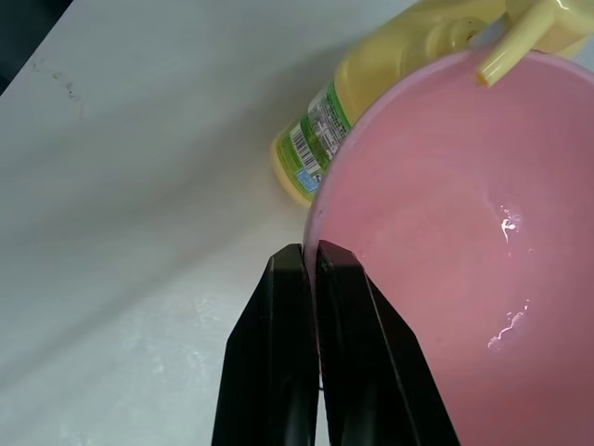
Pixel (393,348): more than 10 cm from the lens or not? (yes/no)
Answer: no
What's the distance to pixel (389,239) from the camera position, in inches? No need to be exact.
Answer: 5
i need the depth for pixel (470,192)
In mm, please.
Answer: 141
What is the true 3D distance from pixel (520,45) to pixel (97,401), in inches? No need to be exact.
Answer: 11
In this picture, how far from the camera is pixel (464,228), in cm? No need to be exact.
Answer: 14
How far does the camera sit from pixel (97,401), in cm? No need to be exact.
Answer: 23
